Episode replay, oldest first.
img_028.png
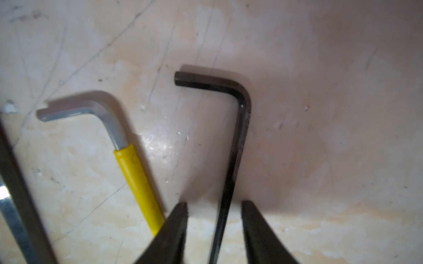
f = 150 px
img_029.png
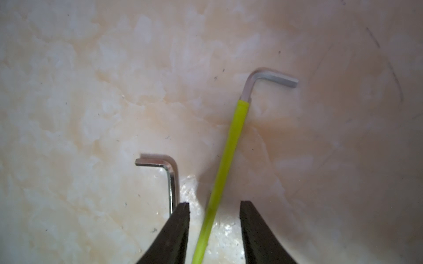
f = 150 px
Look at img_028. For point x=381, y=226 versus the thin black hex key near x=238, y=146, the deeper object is point x=381, y=226.
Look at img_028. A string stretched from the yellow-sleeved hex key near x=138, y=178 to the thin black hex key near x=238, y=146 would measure 5.8 centimetres.
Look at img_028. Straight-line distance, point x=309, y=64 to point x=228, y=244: 11.7 centimetres.
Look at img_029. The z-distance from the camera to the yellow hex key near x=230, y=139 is 10.1 centimetres.
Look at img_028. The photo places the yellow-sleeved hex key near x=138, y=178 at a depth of 8.3 centimetres.
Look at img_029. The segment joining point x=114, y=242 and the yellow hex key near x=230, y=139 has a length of 12.7 centimetres.
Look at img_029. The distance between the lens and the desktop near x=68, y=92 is 12.7 centimetres.
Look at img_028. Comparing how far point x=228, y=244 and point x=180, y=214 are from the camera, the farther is point x=228, y=244.
